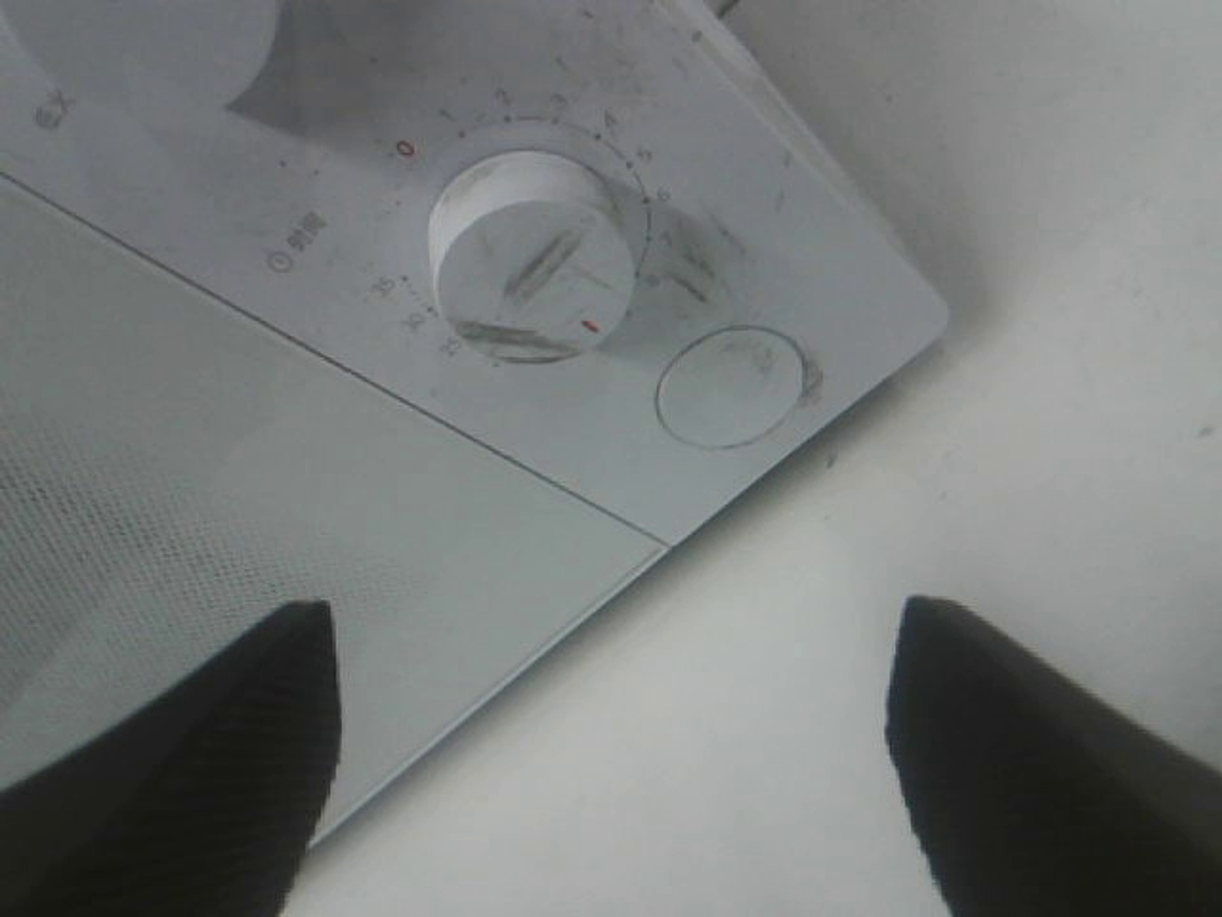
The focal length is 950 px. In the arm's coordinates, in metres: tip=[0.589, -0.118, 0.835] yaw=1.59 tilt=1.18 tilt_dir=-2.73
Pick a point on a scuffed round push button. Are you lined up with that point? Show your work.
Scuffed round push button: at (736, 388)
Going straight down, the gripper lands at: (974, 832)
Error right in the picture ~ -0.012 m
Error up in the picture ~ 0.089 m
Picture right, in the arm's axes = (cos(yaw), sin(yaw)) = (cos(1.59), sin(1.59)) = (-0.019, 1.000)
Picture up, in the arm's axes = (-sin(yaw), cos(yaw)) = (-1.000, -0.019)
Move = error right * picture right + error up * picture up = -0.012 * (-0.019, 1.000) + 0.089 * (-1.000, -0.019) = (-0.089, -0.014) m
Goal = tip + move = (0.589, -0.118) + (-0.089, -0.014) = (0.500, -0.132) m
Length of the move = sqrt((-0.089)**2 + (-0.014)**2) = 0.090 m
Lined up (within 0.02 m)? 0.090 >= 0.02, so no
